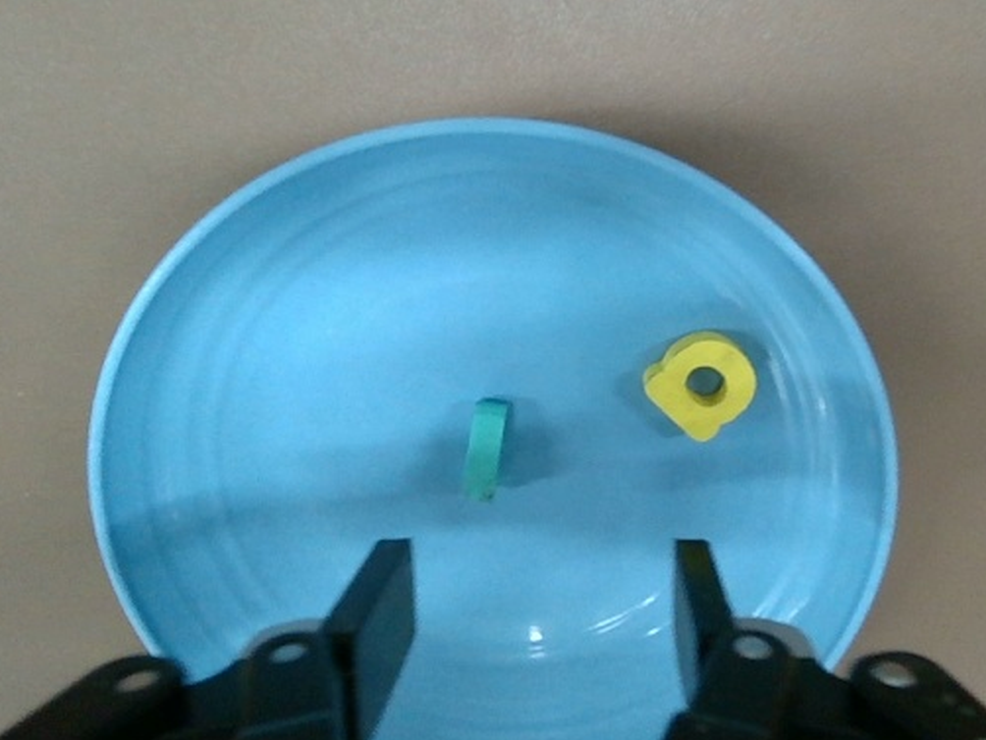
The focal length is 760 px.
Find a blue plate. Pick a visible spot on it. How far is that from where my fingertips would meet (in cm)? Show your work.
Where the fingertips would meet: at (541, 576), depth ≈ 16.4 cm
Blue plate: at (268, 342), depth ≈ 19.2 cm
Forward = object depth - fingertip depth = 19.2 - 16.4 = 2.8 cm
Right of the fingertips ≈ -7.1 cm
Down from the fingertips ≈ -4.9 cm
Distance = √(forward² + right² + down²) = √(2.8² + (-7.1)² + (-4.9)²) = 9.1 cm
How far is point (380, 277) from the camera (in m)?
0.19
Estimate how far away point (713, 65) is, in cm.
18.1
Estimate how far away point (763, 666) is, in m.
0.11
